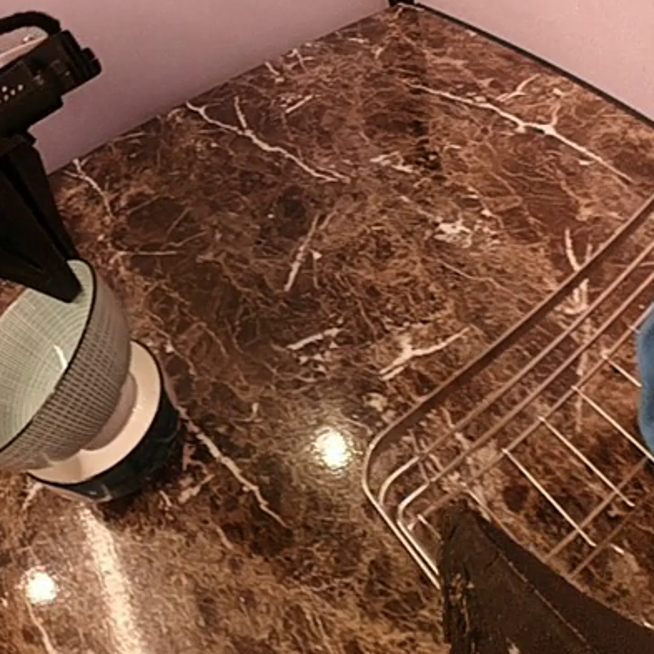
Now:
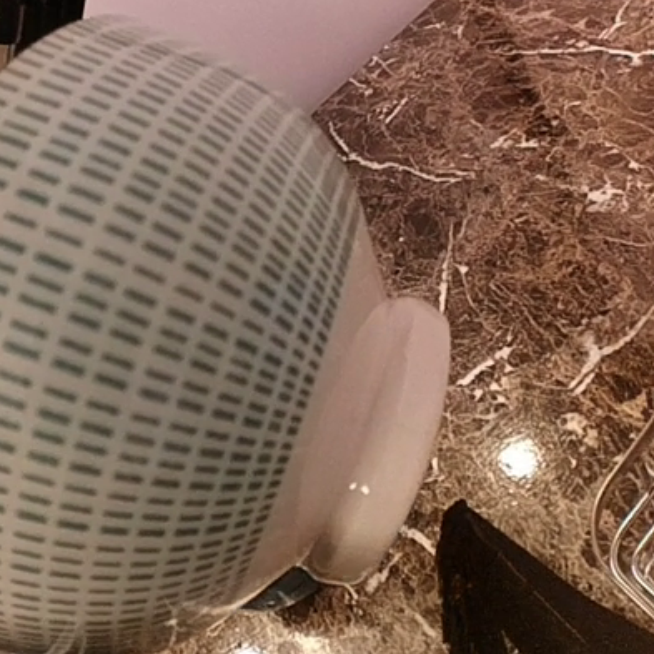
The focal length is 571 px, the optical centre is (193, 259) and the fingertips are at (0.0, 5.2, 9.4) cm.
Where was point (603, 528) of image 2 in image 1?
[373, 476]
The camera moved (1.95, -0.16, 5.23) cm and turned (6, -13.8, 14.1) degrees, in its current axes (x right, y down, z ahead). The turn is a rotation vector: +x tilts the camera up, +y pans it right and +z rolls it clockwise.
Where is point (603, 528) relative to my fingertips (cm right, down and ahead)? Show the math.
Same point in image 1: (373, 476)
Lens distortion: too large to triangulate
Depth by eye ≈ 20.1 cm
Right of the camera ≈ 19.4 cm
Down from the camera ≈ 12.7 cm
Offset = (right, down, depth) - fingertips = (19.4, 12.7, 20.1) - (0.0, 5.2, 9.4) = (19.4, 7.5, 10.7) cm
Is that point where the fingertips would close? no
